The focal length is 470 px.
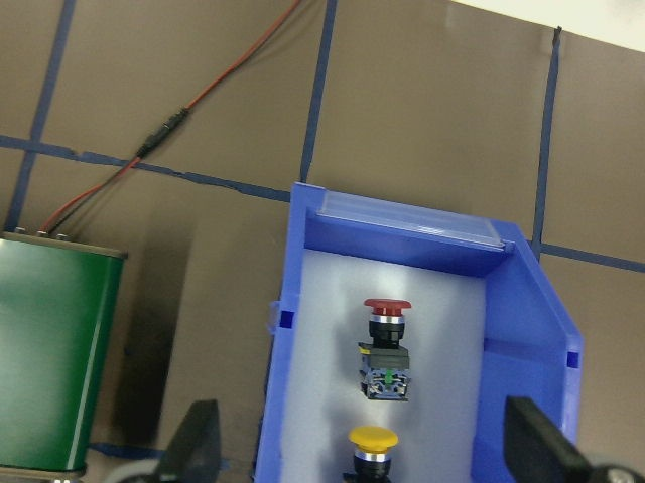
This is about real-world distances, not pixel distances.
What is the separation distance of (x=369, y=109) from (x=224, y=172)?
154 millimetres

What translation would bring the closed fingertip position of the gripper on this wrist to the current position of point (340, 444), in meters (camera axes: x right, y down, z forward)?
(0.001, 0.110, 0.226)

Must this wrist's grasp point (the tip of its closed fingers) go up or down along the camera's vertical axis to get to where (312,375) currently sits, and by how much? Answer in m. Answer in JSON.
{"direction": "down", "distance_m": 0.054}

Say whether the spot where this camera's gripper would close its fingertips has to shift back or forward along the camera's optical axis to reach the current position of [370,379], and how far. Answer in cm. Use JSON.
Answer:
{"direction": "forward", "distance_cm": 20.5}

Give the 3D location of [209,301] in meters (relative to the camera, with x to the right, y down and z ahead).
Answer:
(-0.102, 0.053, 0.415)

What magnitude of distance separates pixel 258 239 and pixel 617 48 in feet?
1.446

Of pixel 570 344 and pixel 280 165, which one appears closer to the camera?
pixel 570 344

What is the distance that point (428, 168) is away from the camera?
18.09 inches

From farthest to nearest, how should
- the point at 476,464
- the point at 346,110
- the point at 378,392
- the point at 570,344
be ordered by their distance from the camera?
the point at 346,110 > the point at 476,464 > the point at 378,392 > the point at 570,344

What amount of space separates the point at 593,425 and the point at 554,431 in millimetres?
403

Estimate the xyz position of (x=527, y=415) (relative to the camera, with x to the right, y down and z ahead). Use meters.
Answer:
(0.057, 0.049, 0.131)

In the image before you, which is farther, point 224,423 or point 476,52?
point 476,52

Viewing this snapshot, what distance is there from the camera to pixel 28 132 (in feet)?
1.348

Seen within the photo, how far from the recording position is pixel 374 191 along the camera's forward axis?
1.474ft

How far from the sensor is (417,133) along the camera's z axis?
462 mm

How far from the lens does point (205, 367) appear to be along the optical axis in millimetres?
408

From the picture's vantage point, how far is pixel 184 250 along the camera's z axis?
41.7 cm

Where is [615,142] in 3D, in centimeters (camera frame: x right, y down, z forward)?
(30.6, -10.5, 49.2)

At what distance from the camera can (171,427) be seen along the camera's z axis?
0.398 m

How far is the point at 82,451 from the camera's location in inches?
12.77

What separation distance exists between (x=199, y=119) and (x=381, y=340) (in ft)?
0.847

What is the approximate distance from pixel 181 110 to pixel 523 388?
1.211ft

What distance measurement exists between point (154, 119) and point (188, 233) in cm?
11.1

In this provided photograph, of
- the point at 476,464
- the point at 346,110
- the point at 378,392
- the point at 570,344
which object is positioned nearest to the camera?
the point at 570,344

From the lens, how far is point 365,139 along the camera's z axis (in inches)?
17.88

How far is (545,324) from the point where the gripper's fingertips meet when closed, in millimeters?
228
